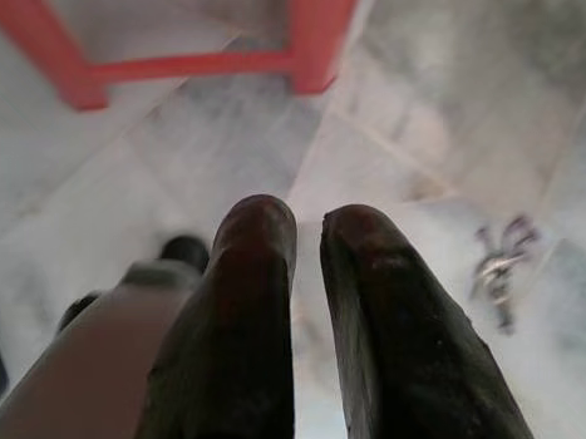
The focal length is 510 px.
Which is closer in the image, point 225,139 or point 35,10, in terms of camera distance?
point 35,10

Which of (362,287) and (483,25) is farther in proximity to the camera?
(483,25)

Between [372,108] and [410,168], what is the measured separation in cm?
9.4

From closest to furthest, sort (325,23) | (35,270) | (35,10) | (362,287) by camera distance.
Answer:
(362,287)
(35,10)
(325,23)
(35,270)

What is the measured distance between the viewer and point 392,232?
8.3 centimetres

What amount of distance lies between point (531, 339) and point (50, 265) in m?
0.64

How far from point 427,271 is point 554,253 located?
2.312 feet

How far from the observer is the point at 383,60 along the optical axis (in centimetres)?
65.1

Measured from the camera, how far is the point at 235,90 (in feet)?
2.07

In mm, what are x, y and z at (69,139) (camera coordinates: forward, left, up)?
(611, 276, 98)

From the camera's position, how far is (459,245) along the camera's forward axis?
67.8 cm

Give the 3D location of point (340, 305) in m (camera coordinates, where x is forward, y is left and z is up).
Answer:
(0.079, -0.007, -0.013)

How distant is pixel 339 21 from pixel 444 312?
0.39m

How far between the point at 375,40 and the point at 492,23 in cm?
16.1

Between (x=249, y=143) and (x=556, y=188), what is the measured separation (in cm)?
41.7

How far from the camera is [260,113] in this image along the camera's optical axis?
0.64 metres

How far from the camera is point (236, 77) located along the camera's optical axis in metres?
0.63

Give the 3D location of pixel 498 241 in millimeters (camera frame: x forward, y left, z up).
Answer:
(684, -273, -29)

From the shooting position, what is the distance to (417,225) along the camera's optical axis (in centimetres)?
67.0

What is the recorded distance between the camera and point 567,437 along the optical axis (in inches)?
28.52

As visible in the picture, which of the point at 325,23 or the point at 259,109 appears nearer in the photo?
the point at 325,23

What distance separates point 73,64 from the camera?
450 mm

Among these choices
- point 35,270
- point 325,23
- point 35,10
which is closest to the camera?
point 35,10
